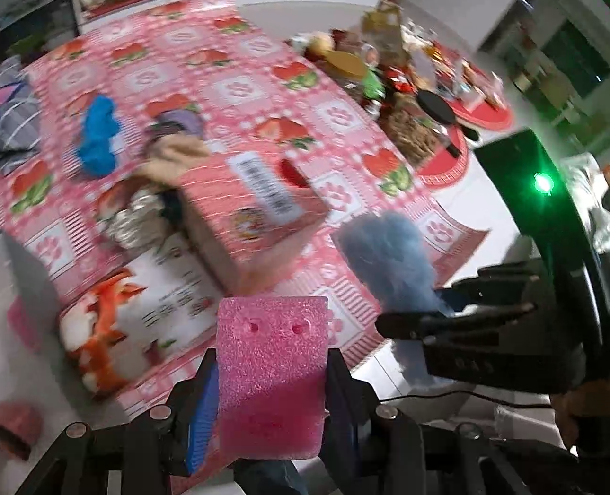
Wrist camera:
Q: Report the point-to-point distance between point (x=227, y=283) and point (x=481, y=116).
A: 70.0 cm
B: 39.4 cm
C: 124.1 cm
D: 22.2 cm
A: C
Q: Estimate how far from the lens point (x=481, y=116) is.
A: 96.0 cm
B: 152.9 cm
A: A
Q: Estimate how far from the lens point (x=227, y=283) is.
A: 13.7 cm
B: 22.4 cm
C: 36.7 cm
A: B
